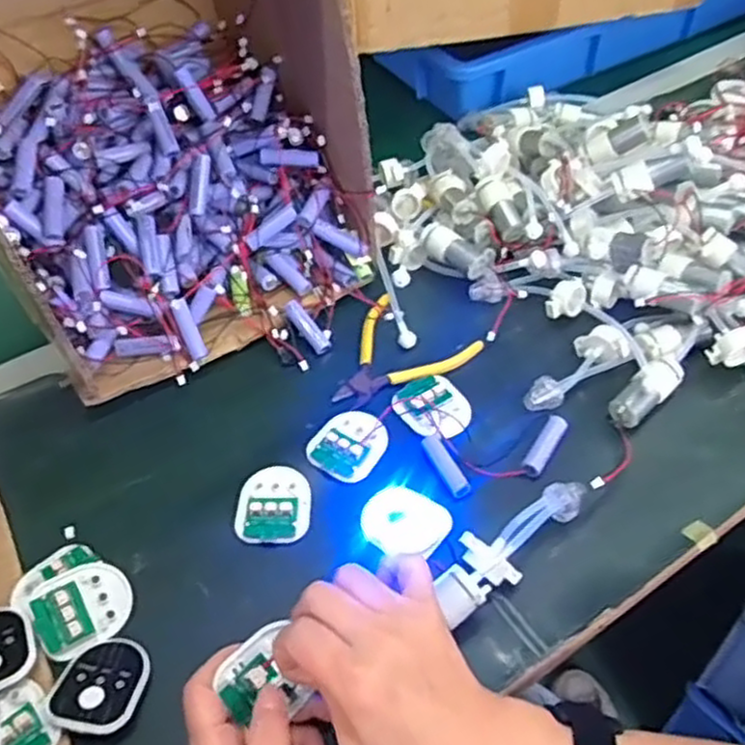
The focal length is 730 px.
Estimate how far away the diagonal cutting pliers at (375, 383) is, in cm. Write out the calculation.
Edges: (370, 308), (476, 356)
True size across the line of sight ≈ 9.3 cm
Size in pixels = √((476 − 370)² + (356 − 308)²) = 116 px
Distance from the camera = focal length × true size ÷ size in pixels = 730 × 9.3 ÷ 116 = 58.5 cm
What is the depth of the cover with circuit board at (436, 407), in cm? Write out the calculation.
Edges: (407, 383), (459, 435)
True size across the line of sight ≈ 5.5 cm
Size in pixels = √((459 − 407)² + (435 − 383)²) = 74 px
Distance from the camera = focal length × true size ÷ size in pixels = 730 × 5.5 ÷ 74 = 54.3 cm
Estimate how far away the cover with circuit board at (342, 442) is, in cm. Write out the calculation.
Edges: (371, 414), (325, 474)
True size across the line of sight ≈ 5.6 cm
Size in pixels = √((371 − 325)² + (474 − 414)²) = 76 px
Distance from the camera = focal length × true size ÷ size in pixels = 730 × 5.6 ÷ 76 = 53.8 cm
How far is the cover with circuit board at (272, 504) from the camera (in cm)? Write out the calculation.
Edges: (272, 465), (272, 544)
True size across the line of sight ≈ 5.5 cm
Size in pixels = 544 − 465 = 79 px
Distance from the camera = focal length × true size ÷ size in pixels = 730 × 5.5 ÷ 79 = 50.8 cm
